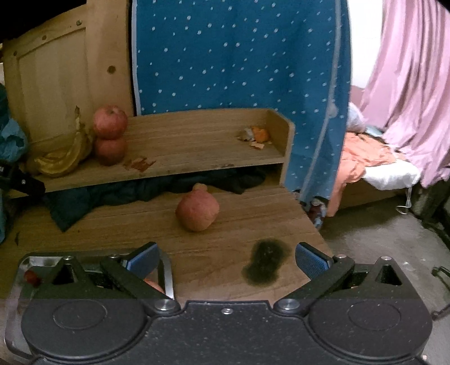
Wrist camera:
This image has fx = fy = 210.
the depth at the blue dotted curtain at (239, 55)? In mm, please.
Estimated at 359 mm.

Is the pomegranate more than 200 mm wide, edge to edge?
no

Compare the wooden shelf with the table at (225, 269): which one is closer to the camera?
The table is in front.

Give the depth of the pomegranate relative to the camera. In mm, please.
The camera is 301 mm from the pomegranate.

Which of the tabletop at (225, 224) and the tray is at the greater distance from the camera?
the tabletop

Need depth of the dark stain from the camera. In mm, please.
About 292 mm from the camera.

